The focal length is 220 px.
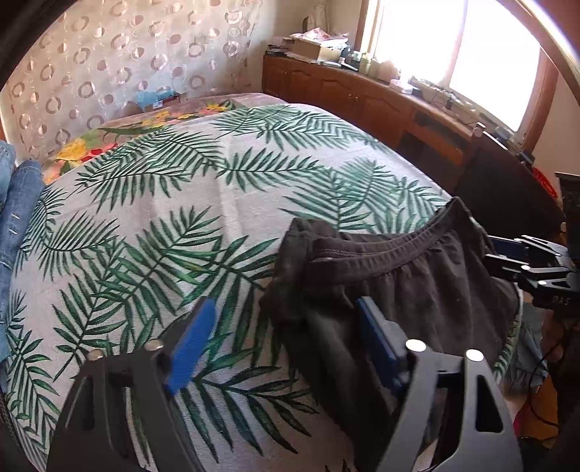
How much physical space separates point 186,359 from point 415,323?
0.419 feet

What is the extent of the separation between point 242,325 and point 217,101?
1.36 m

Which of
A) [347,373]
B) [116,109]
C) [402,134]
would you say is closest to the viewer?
[347,373]

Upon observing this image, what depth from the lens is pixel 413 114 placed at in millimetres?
914

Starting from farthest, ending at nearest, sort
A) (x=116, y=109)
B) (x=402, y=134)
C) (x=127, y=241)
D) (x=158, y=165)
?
1. (x=116, y=109)
2. (x=402, y=134)
3. (x=158, y=165)
4. (x=127, y=241)

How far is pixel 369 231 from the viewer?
6.68 inches

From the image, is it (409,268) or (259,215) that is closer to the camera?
(409,268)

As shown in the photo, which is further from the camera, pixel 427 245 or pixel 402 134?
pixel 402 134

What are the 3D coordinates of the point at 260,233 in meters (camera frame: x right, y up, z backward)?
(-0.017, 0.008, -0.157)

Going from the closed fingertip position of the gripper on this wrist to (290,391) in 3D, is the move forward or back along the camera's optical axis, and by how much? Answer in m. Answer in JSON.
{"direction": "back", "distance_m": 0.033}

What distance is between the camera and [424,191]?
0.22 metres

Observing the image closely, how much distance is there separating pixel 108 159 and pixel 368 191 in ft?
1.04

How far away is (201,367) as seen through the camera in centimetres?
9.9

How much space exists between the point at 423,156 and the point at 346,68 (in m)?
0.90

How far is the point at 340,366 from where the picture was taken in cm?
9.7

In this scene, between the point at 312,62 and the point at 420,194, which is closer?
the point at 420,194

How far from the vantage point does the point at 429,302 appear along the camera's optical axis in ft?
0.40

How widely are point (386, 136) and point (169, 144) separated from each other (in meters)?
1.28

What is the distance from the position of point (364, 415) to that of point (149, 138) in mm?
357

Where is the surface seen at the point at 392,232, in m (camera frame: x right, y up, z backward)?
(0.091, 0.011, -0.173)

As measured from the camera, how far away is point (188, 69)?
4.283ft

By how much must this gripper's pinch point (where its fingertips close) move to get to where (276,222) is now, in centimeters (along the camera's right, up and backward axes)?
(-0.6, 5.1, -3.4)

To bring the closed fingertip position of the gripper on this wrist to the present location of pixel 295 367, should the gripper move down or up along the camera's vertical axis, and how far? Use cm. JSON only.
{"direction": "down", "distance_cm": 3.0}

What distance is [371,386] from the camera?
0.292ft

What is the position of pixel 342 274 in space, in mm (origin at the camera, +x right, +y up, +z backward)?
(32, -16, -121)

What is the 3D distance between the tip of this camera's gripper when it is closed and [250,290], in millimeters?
21

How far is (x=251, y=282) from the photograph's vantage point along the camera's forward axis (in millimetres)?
134
